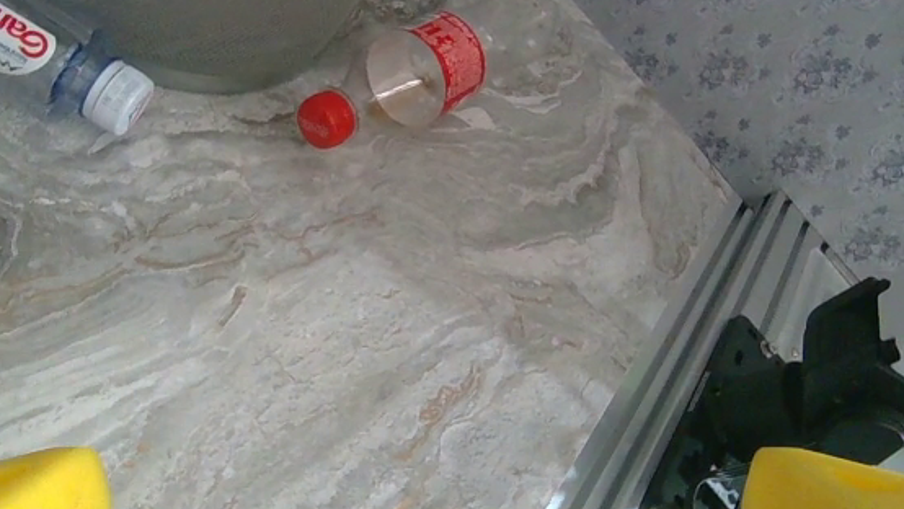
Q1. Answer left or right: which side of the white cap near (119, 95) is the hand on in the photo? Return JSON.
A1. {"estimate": "right"}

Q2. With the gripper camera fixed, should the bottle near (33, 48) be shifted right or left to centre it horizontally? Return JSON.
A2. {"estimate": "right"}

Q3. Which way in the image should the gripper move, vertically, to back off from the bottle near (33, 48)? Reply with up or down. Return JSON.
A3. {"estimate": "down"}

